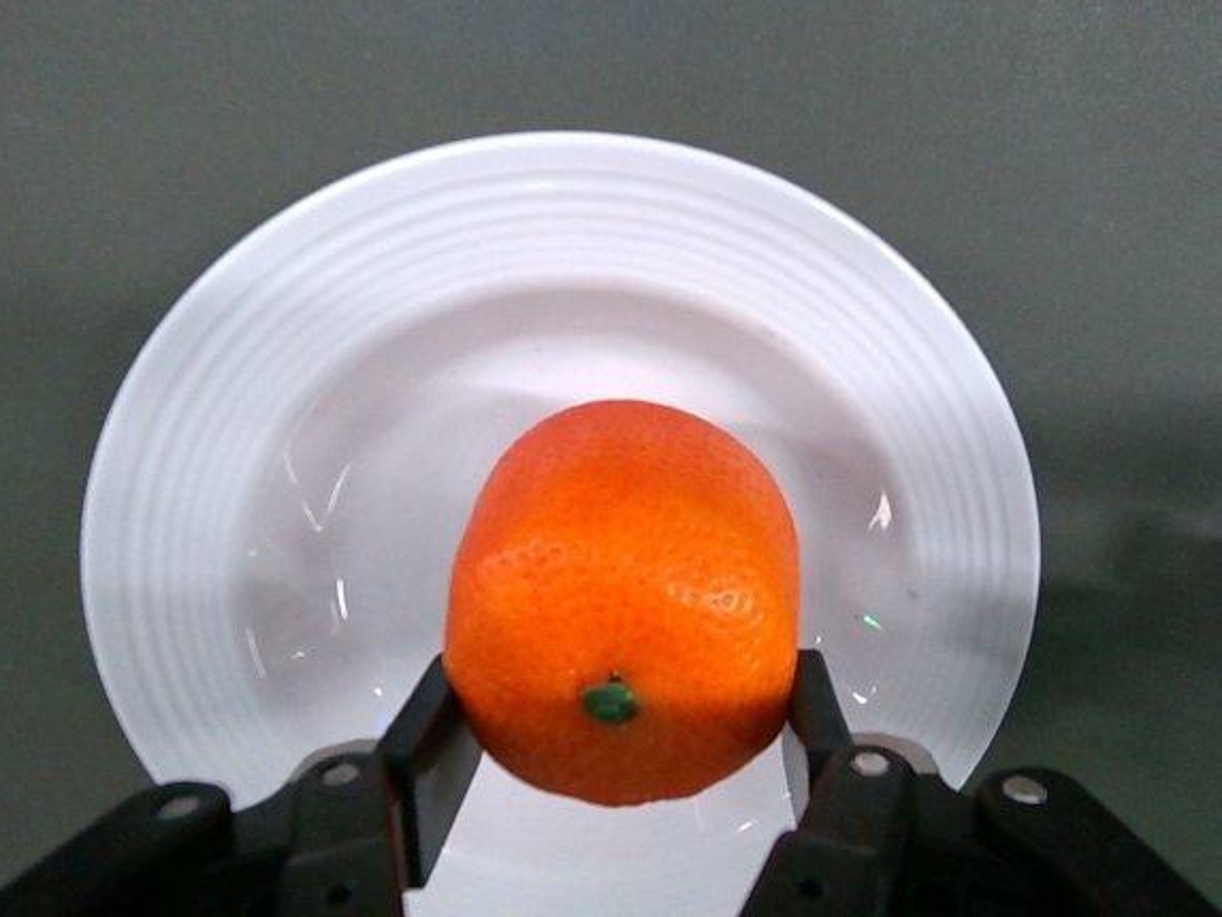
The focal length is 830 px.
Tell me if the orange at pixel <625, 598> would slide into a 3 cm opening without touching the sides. no
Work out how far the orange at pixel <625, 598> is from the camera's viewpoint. 12.9 cm
